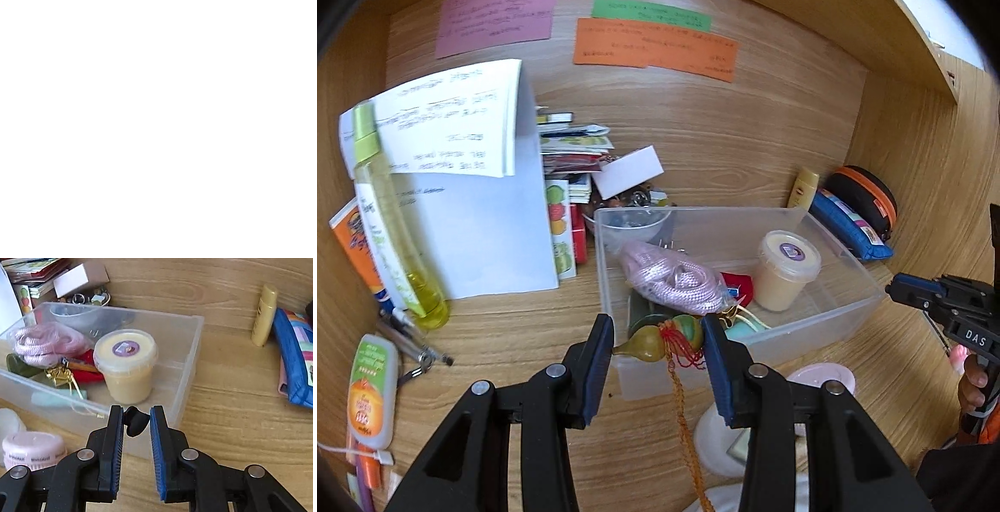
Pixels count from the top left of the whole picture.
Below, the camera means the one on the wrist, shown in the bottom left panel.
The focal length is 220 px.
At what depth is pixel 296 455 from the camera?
202 millimetres

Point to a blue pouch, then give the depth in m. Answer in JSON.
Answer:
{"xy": [310, 365], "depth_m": 0.212}

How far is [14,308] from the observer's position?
0.301 metres

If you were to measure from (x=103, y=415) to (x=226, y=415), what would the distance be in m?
0.150

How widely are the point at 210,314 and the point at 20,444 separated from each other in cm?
35.1

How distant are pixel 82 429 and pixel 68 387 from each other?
0.241 feet

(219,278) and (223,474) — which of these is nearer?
(223,474)

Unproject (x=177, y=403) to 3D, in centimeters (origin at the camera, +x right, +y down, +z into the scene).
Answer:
(1.5, 1.4, 16.1)

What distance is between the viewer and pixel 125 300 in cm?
38.5

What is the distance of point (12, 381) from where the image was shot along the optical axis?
0.188m

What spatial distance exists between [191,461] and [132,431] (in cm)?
5.6

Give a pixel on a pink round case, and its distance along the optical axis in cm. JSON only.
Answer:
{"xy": [32, 449], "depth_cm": 14.7}

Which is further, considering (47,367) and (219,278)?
(219,278)

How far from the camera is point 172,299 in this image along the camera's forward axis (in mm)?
367

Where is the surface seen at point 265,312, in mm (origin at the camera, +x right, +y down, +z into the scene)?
(171, -105, 291)

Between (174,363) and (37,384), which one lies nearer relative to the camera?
(37,384)

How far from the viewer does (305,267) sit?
0.258 meters

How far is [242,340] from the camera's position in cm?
35.2

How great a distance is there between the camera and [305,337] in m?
0.241
